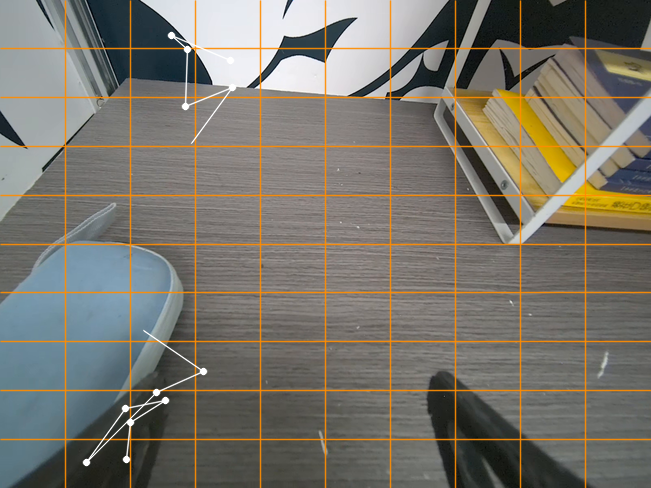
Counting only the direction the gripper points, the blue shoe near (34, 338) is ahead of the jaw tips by 3.0 centimeters.
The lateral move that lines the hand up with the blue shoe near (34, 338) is 11.6 centimeters left.
